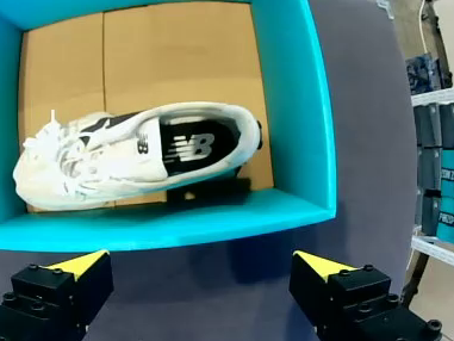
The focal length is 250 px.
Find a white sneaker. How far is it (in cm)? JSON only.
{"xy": [137, 152], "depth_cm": 20.8}
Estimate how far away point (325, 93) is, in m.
0.185
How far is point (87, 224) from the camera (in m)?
0.229
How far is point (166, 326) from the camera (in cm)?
32.8
